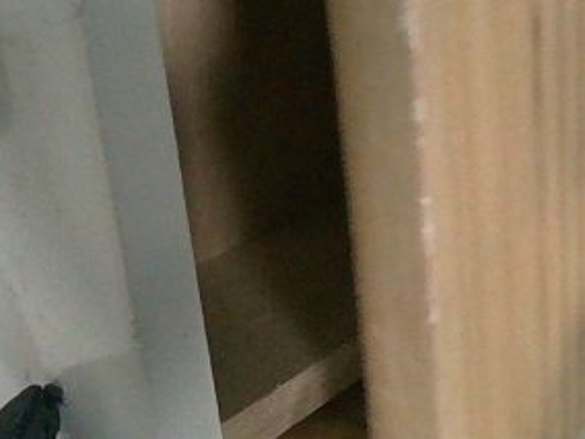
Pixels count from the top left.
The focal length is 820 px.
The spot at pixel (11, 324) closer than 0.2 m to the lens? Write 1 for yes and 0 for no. 1
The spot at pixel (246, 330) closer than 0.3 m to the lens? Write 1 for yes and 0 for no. 1
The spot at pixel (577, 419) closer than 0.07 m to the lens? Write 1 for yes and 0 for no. 0
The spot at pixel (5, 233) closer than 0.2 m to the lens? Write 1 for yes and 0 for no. 1
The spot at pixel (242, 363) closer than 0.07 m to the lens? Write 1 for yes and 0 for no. 0
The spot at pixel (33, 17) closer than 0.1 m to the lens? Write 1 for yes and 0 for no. 1
